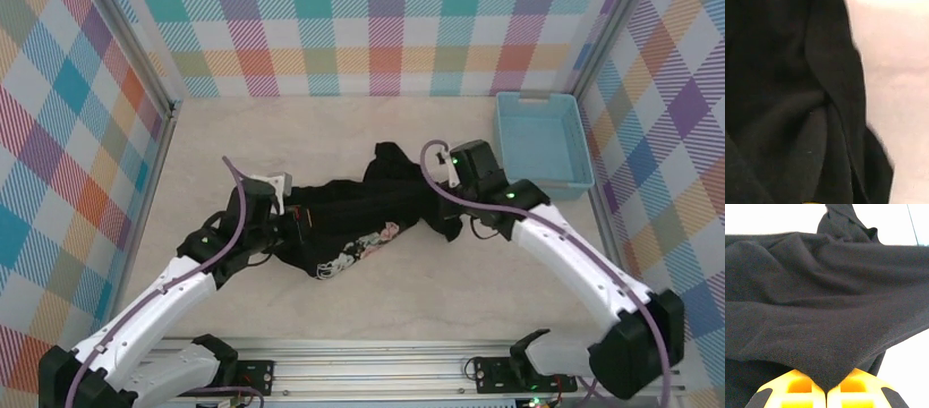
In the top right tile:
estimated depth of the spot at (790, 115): 28.3 centimeters
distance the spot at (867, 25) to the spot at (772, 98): 10.6 centimeters
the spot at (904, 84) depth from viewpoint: 32.4 centimeters
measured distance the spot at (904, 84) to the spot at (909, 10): 6.8 centimeters
